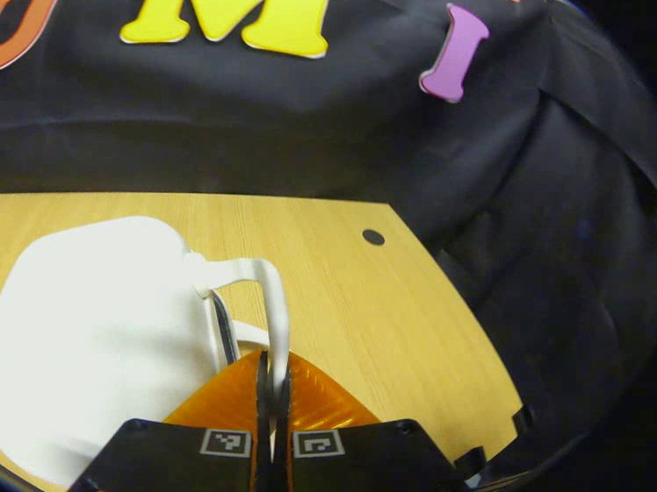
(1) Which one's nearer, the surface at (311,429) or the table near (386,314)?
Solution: The surface at (311,429)
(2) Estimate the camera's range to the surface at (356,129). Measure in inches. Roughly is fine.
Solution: 21 inches
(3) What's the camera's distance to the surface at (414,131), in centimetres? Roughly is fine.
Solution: 57 centimetres
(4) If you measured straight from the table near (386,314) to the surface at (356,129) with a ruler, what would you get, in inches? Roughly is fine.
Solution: 16 inches
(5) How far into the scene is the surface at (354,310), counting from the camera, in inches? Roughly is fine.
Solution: 18 inches
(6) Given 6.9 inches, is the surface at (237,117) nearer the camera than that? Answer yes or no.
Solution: No
